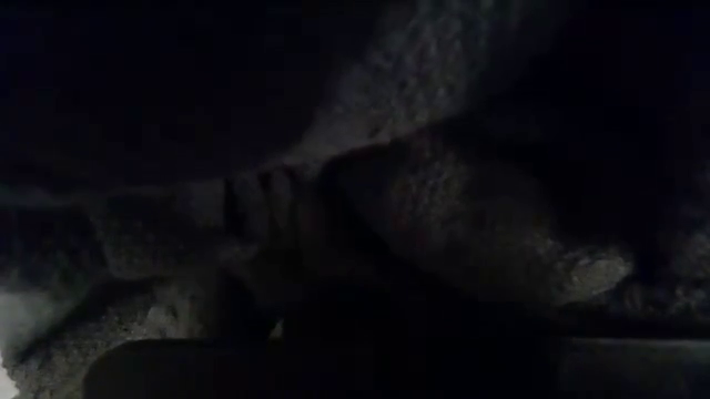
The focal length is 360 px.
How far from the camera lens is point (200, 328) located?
4.05 inches

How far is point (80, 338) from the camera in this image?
0.323ft
